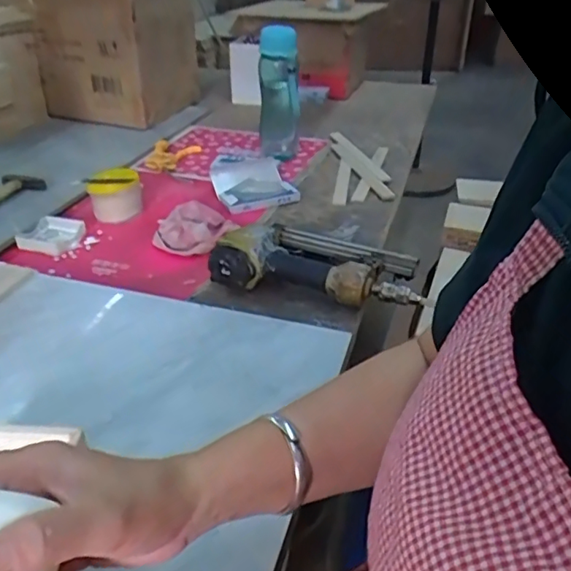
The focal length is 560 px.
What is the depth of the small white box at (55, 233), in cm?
83.2
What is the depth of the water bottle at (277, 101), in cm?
105.8
